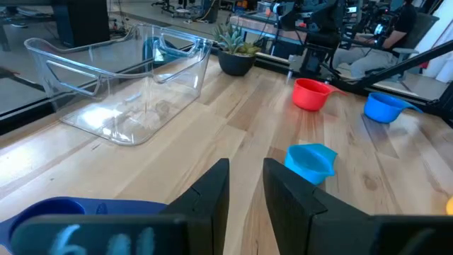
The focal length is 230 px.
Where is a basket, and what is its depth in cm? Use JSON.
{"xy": [122, 82], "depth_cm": 25.5}
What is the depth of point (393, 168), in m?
0.37
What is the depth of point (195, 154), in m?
0.32
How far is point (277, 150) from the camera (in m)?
0.36
